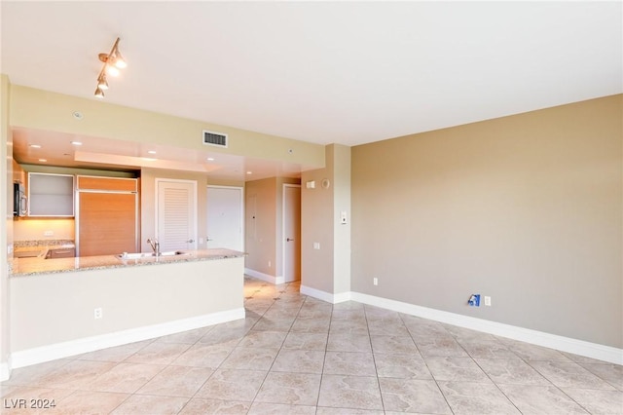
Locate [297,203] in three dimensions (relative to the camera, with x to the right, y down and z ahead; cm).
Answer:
(-31, -10, 690)

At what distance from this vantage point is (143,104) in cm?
334

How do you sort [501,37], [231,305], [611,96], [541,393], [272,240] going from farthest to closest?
[272,240] > [231,305] > [611,96] > [541,393] > [501,37]

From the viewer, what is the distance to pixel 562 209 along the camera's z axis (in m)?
3.38

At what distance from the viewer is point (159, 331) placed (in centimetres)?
370

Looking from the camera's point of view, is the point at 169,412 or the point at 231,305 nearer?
the point at 169,412

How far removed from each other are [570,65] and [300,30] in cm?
217

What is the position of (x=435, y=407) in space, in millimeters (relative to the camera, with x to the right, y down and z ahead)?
(929, 1497, 2363)

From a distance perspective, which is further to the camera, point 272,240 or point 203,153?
point 272,240

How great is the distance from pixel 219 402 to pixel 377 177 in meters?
3.75

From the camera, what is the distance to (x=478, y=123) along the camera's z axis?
398 cm

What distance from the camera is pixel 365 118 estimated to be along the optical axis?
3.85m

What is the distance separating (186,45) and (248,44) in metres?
0.43

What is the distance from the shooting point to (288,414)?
2.27 metres

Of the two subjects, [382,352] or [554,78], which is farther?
[382,352]

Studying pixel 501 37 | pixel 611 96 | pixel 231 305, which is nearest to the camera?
pixel 501 37

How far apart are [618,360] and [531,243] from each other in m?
1.29

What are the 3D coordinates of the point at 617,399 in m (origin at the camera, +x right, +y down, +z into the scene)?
(2.40, 1.51, 2.48)

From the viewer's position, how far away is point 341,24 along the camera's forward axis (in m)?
1.96

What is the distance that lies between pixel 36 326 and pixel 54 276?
482mm

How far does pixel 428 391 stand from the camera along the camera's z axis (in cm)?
259

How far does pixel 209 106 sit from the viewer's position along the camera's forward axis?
11.2 feet

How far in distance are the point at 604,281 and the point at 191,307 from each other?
4538 mm
